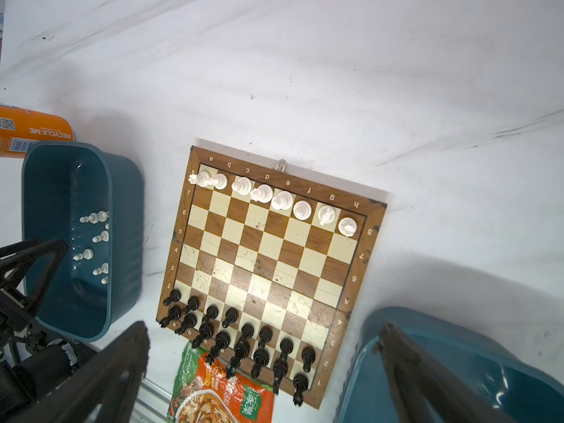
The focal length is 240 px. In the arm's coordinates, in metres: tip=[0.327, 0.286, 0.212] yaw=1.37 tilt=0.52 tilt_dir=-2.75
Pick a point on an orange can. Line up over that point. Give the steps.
Orange can: at (10, 131)
Going straight down, the gripper lands at: (309, 240)
Offset right in the image ~ -0.367 m
Offset up in the image ~ 0.122 m
Image right, in the arm's axes = (cos(yaw), sin(yaw)) = (cos(1.37), sin(1.37)) = (0.199, 0.980)
Image up, in the arm's axes = (-sin(yaw), cos(yaw)) = (-0.980, 0.199)
Move = offset right * image right + offset up * image up = -0.367 * (0.199, 0.980) + 0.122 * (-0.980, 0.199) = (-0.193, -0.335) m
Target = tip + move = (0.327, 0.286) + (-0.193, -0.335) = (0.134, -0.049) m
Distance to move = sqrt((-0.193)**2 + (-0.335)**2) = 0.387 m
Lined up already (within 0.02 m)? 0.387 >= 0.02, so no
